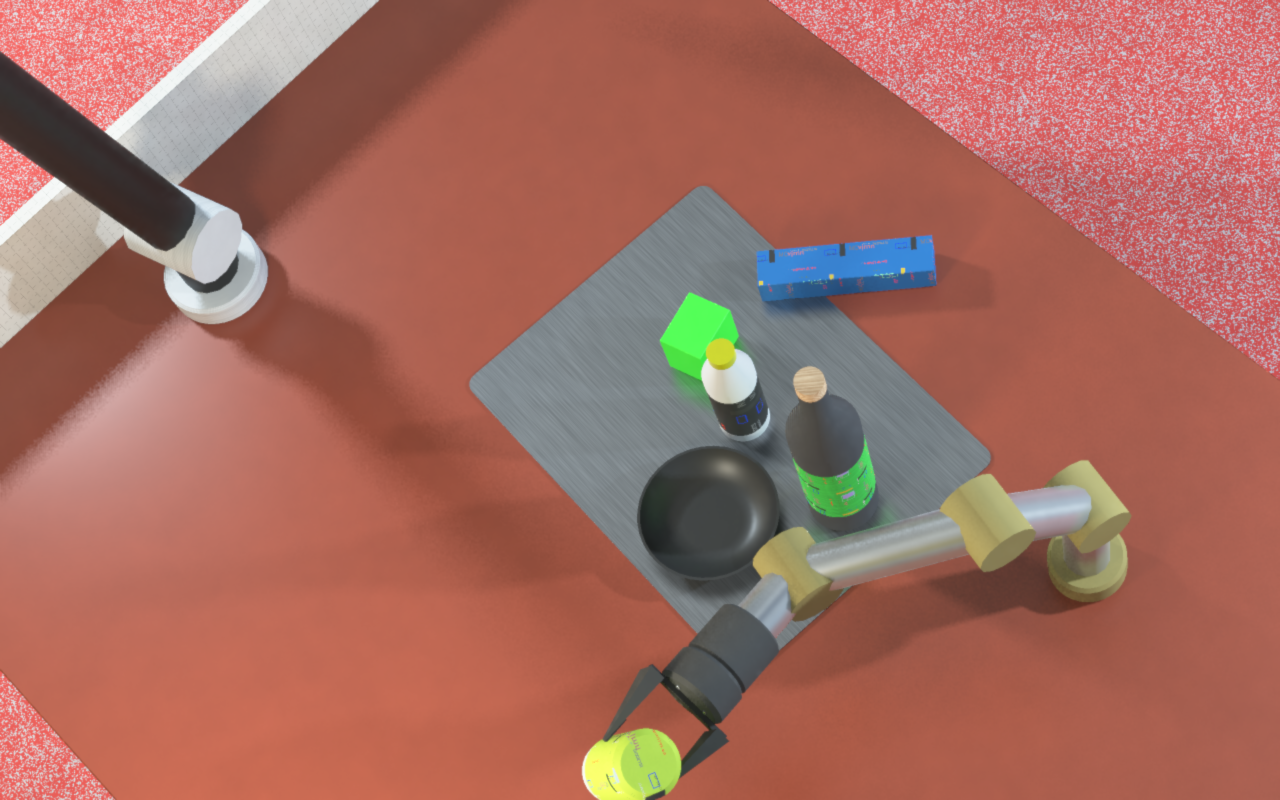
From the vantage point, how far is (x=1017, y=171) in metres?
3.52

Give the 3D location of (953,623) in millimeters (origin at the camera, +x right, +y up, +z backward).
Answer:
(324, -231, -2433)

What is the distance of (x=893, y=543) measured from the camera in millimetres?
2179

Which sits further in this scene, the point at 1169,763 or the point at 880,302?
the point at 880,302

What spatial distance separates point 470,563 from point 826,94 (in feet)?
2.24

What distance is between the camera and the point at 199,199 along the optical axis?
2.64 metres

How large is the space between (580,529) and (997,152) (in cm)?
125.8

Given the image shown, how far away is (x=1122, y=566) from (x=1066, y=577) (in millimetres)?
57

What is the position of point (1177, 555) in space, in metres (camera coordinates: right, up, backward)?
(0.552, -0.160, -2.418)

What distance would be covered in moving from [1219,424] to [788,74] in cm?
65.4

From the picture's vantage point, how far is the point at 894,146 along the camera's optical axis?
105.37 inches

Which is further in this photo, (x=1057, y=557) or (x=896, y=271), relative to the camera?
(x=896, y=271)

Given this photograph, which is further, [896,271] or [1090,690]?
[896,271]

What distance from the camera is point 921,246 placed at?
257.1 centimetres

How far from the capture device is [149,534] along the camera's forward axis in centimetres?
265.1

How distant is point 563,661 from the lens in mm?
2496

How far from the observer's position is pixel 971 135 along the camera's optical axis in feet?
11.66
